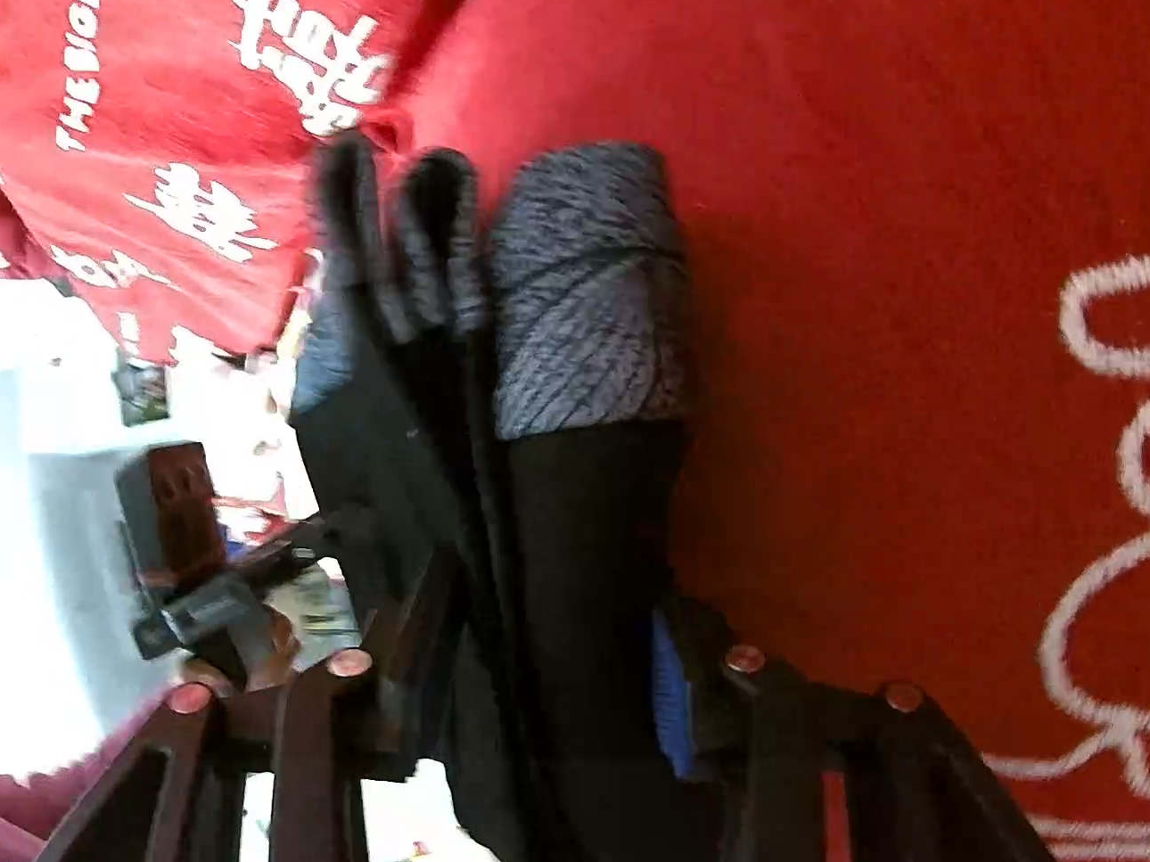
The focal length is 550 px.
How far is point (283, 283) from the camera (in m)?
0.716
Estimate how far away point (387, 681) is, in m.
0.074
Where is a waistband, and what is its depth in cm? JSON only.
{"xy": [583, 293], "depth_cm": 8.7}
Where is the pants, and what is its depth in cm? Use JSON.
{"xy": [583, 525], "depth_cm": 8.8}
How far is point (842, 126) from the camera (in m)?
0.083
